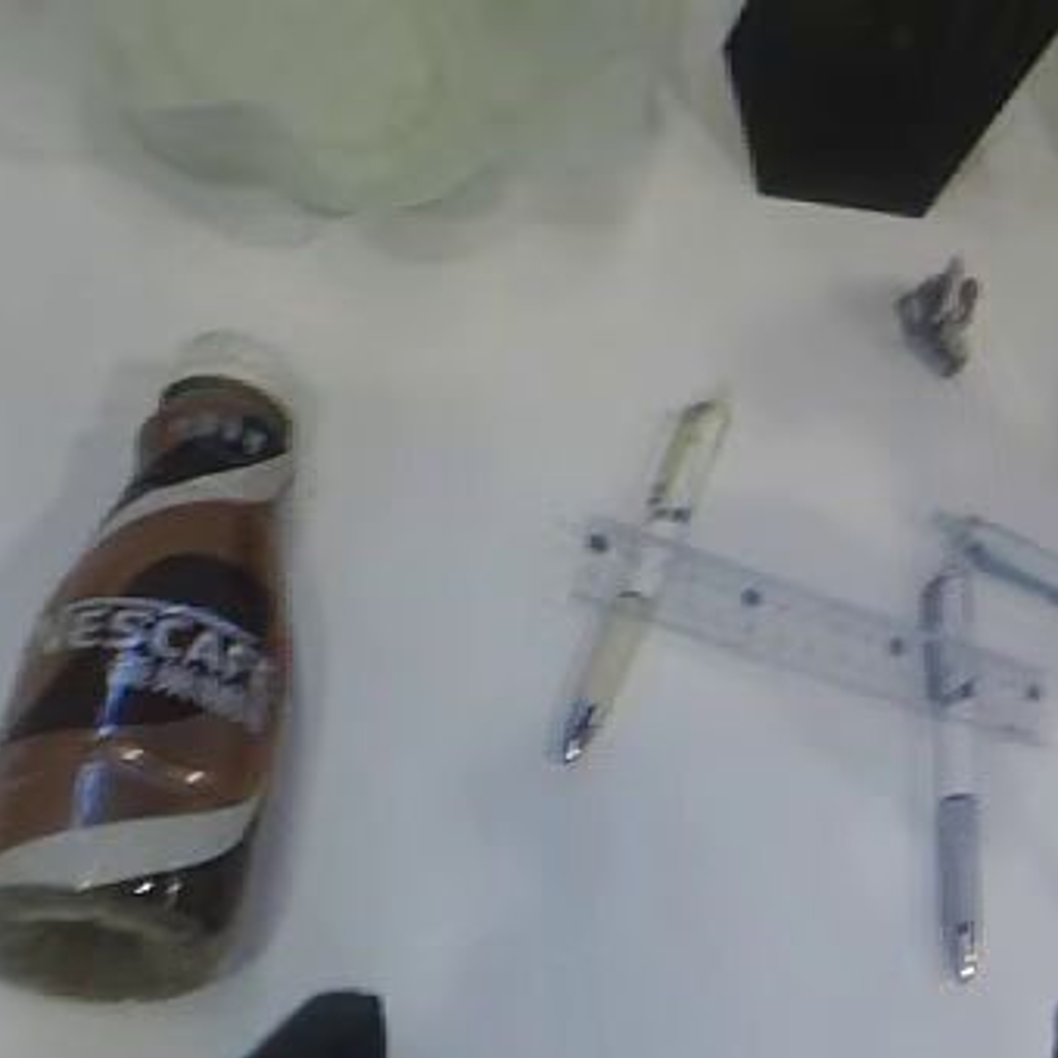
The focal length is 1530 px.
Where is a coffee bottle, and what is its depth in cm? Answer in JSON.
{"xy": [101, 879], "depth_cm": 30.0}
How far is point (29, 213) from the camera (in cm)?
42.8
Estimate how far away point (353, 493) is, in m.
0.43
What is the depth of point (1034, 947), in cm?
45.4
